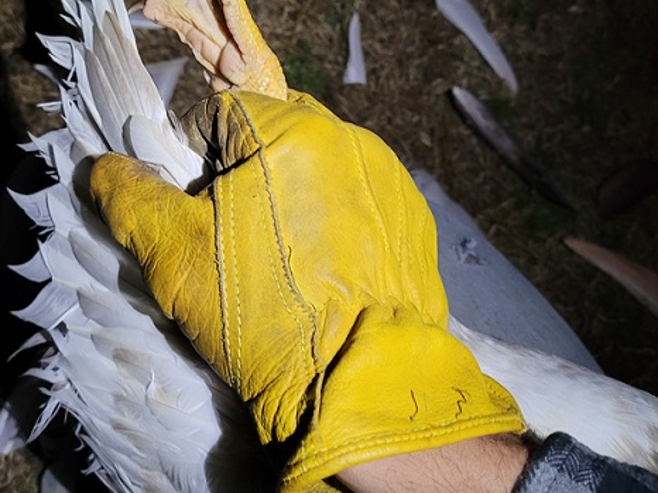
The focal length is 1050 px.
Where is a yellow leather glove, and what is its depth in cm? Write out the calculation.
Pixel: (307, 295)
Opposite edges: (196, 109), (404, 448)
Size in the image = √((404 − 196)² + (448 − 109)²) = 398 px
Actual size ≈ 18.7 cm
Depth = focal length × actual size / size in the image = 1050 × 18.7 / 398 = 49.3 cm
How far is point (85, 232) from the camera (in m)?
0.571
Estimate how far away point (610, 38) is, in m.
0.971
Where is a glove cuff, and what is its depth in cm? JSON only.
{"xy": [383, 418], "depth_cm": 44.7}
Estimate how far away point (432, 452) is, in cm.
45.5
